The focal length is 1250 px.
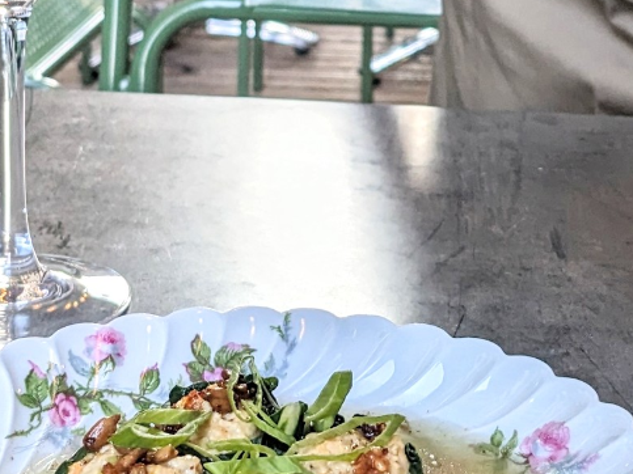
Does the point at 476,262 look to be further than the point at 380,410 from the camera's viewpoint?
Yes

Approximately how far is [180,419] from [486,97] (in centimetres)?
79

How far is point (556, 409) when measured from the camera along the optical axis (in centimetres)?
50

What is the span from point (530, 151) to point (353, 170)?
0.13 metres

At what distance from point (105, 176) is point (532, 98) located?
443 mm

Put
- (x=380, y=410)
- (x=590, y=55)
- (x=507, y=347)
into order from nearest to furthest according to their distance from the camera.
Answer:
(x=380, y=410), (x=507, y=347), (x=590, y=55)

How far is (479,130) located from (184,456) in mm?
555

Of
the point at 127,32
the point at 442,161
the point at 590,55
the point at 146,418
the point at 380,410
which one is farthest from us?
the point at 127,32

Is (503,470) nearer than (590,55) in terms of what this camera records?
Yes

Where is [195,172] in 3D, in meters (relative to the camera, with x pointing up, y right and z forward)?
(0.04, -0.08, 0.84)

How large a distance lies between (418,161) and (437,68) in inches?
17.7

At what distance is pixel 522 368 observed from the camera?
522 mm

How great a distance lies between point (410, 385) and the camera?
54 cm

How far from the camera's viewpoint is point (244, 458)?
40 cm

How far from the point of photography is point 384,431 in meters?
0.43

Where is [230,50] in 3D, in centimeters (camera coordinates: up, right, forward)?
(51, -23, 339)

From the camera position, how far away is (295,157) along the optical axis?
0.86 meters

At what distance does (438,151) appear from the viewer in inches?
34.7

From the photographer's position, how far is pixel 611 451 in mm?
470

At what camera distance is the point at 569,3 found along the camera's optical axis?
41.4 inches

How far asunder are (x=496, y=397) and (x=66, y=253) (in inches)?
11.9

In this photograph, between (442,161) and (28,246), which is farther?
(442,161)

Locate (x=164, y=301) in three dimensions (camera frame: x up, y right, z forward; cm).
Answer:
(-3, -8, 67)
